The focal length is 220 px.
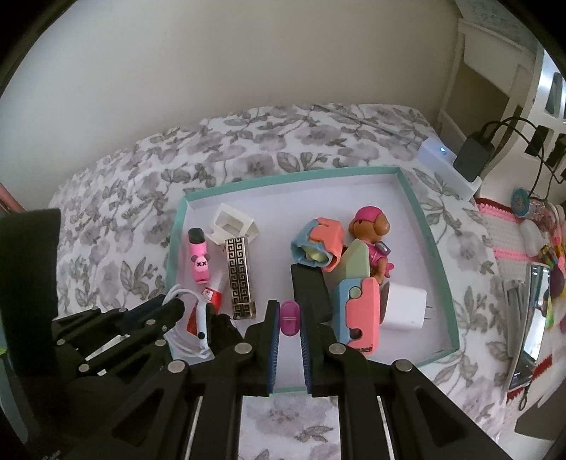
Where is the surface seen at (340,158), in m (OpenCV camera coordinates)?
(0.078, -0.132, 0.289)

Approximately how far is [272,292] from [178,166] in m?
0.288

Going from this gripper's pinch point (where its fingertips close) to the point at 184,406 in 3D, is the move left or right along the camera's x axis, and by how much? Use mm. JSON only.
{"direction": "left", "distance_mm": 34}

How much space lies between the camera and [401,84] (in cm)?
33.4

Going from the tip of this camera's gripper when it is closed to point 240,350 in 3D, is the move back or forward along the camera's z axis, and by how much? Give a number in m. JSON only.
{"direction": "back", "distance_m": 0.053}

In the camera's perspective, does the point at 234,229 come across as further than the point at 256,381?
Yes

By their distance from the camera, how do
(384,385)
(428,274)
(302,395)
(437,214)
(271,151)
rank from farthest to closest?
(271,151)
(437,214)
(428,274)
(302,395)
(384,385)

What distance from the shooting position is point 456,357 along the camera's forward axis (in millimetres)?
163

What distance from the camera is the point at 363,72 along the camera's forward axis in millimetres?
328

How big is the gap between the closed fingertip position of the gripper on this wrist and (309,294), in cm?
4.9

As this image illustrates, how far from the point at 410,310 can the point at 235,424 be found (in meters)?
0.178

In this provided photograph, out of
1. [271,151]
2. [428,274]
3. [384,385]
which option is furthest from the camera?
[271,151]

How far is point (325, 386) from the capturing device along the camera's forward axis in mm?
62

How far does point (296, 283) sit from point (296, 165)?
0.604 feet

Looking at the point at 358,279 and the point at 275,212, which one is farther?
the point at 275,212

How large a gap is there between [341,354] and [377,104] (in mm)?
487

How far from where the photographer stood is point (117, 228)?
29.7 cm

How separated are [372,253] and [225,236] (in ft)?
0.499

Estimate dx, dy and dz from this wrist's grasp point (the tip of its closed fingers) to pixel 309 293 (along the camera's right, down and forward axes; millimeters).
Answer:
(17, 0, 47)

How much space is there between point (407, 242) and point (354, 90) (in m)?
0.370

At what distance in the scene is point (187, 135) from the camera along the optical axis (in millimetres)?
381

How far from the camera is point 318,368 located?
0.069m

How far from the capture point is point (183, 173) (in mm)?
315

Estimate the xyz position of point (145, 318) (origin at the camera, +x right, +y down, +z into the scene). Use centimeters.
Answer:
(-10.0, 4.8, 12.5)

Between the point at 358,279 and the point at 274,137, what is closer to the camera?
the point at 358,279

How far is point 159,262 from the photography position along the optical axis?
0.844 feet

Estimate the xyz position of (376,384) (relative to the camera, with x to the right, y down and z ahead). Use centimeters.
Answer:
(3.1, 4.7, 6.1)
